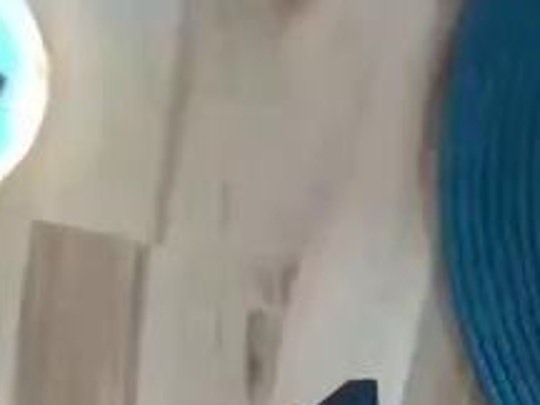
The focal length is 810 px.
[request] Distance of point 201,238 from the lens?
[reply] roughly 281mm
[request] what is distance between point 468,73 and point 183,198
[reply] roughly 102mm
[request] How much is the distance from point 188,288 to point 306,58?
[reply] roughly 86mm
